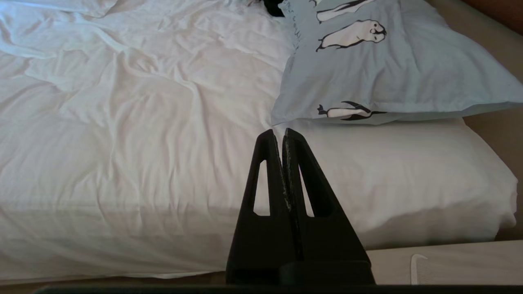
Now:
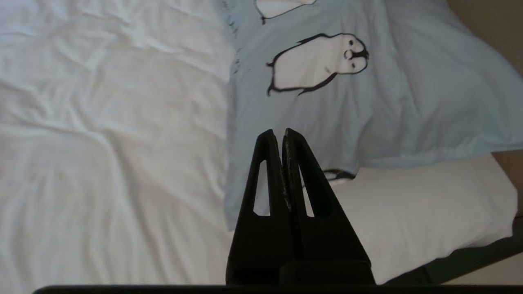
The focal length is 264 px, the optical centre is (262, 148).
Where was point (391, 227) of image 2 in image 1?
[397, 173]
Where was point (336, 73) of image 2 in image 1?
[363, 40]
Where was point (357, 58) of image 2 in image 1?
[378, 34]
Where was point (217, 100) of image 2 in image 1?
[275, 79]
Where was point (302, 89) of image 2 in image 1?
[339, 46]
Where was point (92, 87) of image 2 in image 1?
[192, 61]
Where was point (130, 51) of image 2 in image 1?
[222, 48]
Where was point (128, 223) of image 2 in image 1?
[196, 128]
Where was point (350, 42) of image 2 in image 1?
[375, 25]
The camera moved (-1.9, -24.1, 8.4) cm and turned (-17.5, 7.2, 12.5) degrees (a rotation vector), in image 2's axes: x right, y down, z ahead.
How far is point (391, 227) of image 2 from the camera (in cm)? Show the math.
Match in image 1: (397, 173)
Lens distortion: small
Corrected for the turn = (397, 173) rotated by (17.5, -7.2, -12.5) degrees = (355, 67)
Disparity in y = 67 - 227 = -160 px
Pixels from centre = 67 - 148 = -81 px
Depth = (focal length * move down - pixels from centre * move ahead) / disparity = (264 * (-24.1) - (-81) * 8.4) / (-160) = (-6362.4 - (-680.4)) / (-160) = -5682 / (-160) = 35.5 cm
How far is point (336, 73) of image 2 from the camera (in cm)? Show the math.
Match in image 1: (363, 40)
Lens distortion: small
Corrected for the turn = (363, 40) rotated by (17.5, -7.2, -12.5) degrees = (304, -85)
Disparity in y = -85 - 73 = -158 px
Pixels from centre = -85 - 148 = -233 px
Depth = (focal length * move down - pixels from centre * move ahead) / disparity = (264 * (-24.1) - (-233) * 8.4) / (-158) = (-6362.4 - (-1957.2)) / (-158) = -4405.2 / (-158) = 27.9 cm
